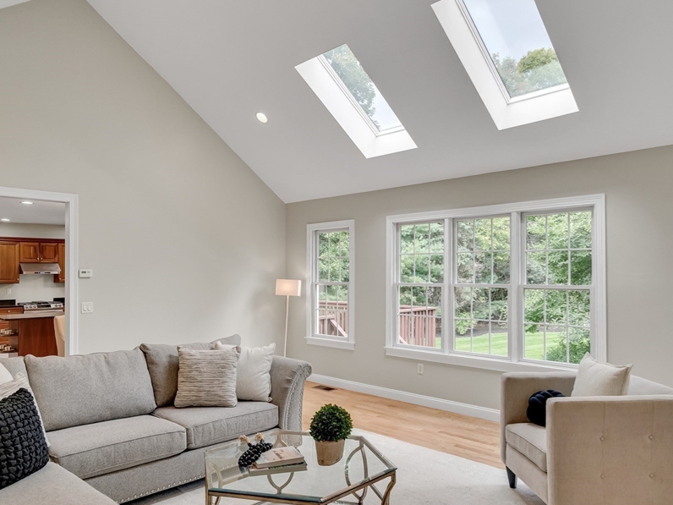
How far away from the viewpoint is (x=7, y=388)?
2.46 metres

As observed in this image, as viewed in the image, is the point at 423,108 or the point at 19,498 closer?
the point at 19,498

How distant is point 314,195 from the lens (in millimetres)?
6394

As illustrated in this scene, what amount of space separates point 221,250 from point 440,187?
2693 millimetres

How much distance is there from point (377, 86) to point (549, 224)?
6.50ft

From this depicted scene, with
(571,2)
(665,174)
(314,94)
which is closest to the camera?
(571,2)

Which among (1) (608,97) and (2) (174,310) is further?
(2) (174,310)

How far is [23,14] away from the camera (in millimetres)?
4560

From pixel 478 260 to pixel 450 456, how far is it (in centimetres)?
200

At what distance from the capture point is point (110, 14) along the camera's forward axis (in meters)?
4.96

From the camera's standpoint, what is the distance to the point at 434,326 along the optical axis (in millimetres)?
5325

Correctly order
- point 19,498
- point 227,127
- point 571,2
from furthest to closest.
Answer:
point 227,127 → point 571,2 → point 19,498

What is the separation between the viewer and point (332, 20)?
3986 mm

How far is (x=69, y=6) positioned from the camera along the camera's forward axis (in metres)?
4.83

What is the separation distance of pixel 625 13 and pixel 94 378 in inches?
158

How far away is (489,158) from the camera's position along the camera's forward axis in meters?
4.61

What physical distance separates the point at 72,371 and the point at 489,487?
9.07ft

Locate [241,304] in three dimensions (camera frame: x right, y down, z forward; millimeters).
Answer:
(-1188, 656, 6237)

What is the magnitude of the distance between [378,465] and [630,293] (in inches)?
106

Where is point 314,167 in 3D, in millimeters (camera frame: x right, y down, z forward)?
(-260, -988, 5838)

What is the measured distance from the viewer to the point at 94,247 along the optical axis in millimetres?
4944

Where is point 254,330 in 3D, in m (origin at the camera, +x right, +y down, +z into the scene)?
(-1.05, 1.00, 6.40)
